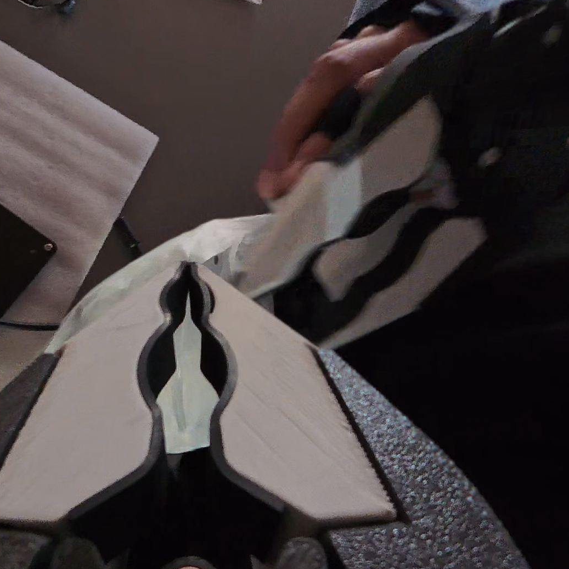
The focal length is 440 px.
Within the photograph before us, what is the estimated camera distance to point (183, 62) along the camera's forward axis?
1.273ft

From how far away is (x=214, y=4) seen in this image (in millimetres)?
420

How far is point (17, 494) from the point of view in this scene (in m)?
0.06

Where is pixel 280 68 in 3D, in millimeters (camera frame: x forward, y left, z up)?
(443, 12, 205)

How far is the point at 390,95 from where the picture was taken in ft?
0.55

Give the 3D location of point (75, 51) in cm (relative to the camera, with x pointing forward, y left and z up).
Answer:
(33.6, 17.0, 18.7)

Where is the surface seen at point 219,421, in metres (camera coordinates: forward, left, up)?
(0.077, 0.012, -0.025)

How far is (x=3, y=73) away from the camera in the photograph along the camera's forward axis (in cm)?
29.9

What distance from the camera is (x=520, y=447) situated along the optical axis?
0.859 ft

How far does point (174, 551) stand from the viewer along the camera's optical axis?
0.29 m

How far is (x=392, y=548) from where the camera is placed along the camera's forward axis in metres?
0.06

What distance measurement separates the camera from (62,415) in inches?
2.81
